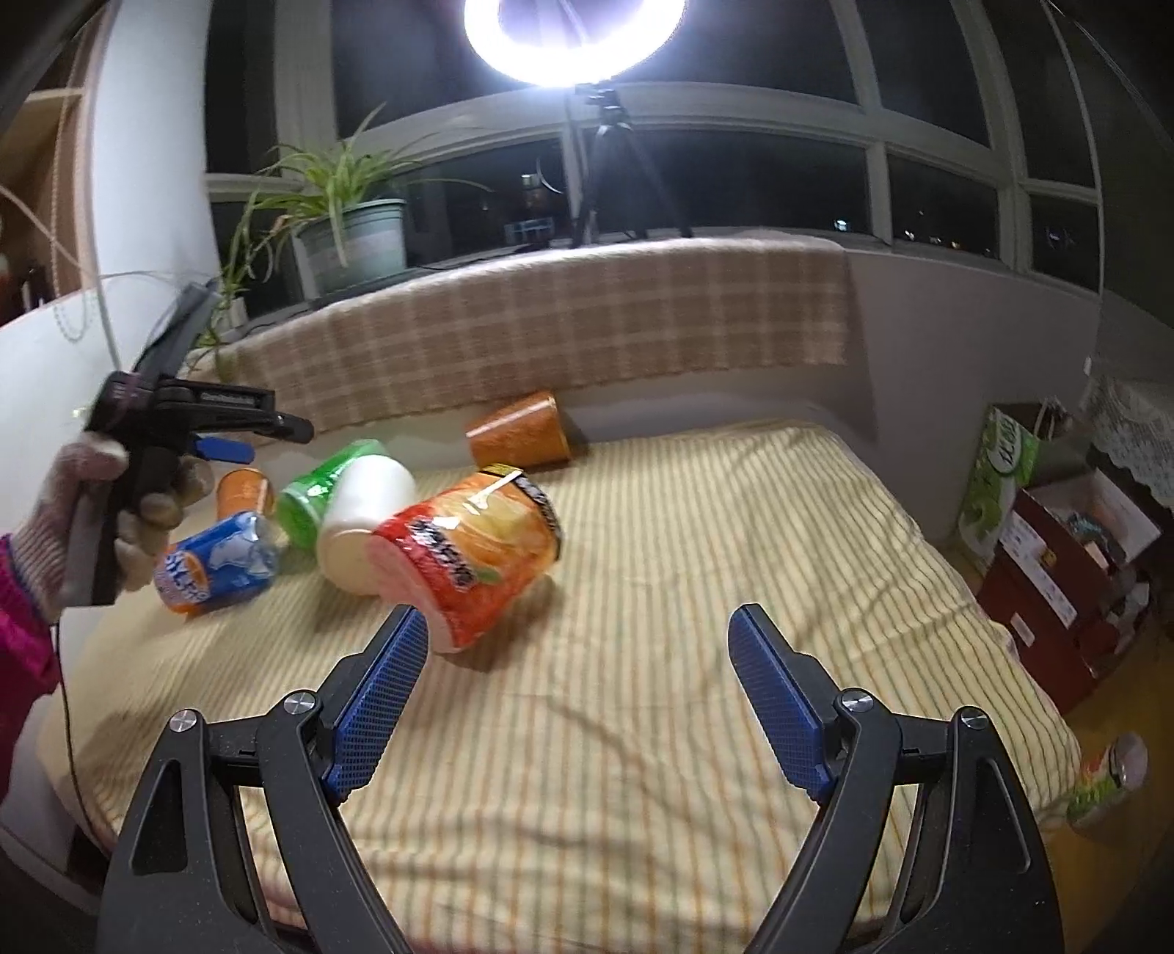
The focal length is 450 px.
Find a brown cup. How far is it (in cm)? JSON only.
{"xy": [523, 435], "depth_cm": 38.9}
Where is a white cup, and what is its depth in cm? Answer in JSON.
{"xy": [373, 488], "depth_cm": 29.8}
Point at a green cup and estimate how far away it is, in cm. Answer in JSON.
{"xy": [303, 501], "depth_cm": 32.2}
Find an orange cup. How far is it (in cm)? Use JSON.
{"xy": [246, 488], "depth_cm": 36.6}
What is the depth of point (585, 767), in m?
0.175
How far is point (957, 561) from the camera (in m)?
0.513
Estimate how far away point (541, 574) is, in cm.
27.1
